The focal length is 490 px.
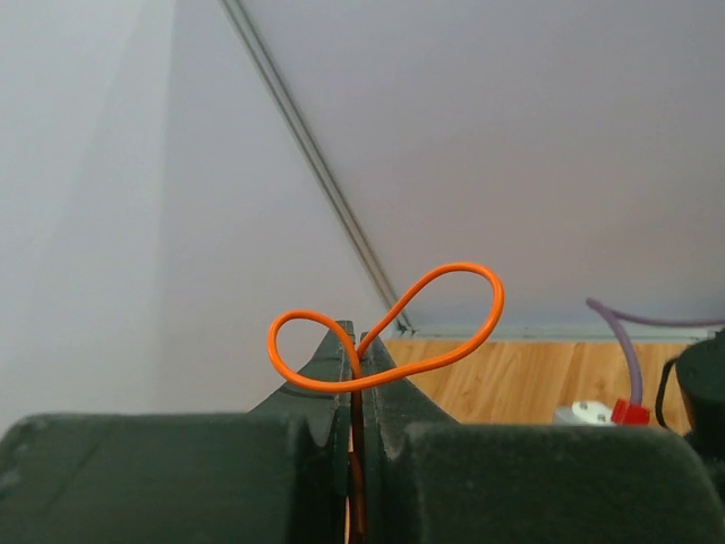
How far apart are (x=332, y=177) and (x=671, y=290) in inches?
26.65

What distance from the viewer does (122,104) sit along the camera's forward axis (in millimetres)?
713

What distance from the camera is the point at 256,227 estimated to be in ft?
2.951

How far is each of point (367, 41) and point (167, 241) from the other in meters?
0.464

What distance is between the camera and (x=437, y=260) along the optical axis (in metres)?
1.058

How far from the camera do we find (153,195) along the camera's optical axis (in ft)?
2.442

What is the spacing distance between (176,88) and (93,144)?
0.576 ft

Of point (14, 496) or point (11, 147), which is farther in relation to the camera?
point (11, 147)

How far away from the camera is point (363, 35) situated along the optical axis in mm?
814

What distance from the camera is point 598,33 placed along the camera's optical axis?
0.665m

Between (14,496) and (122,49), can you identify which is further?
(122,49)

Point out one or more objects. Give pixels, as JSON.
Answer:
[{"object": "orange cable", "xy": [461, 273]}]

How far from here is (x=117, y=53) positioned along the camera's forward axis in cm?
71.0

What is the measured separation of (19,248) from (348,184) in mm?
608

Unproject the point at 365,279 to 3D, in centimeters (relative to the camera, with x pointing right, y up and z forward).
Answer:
(0.6, -1.8, 114.9)

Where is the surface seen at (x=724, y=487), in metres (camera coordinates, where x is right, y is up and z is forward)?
(0.265, -0.158, 0.353)

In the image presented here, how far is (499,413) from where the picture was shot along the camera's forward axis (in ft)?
2.863

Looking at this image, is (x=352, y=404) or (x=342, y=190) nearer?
(x=352, y=404)
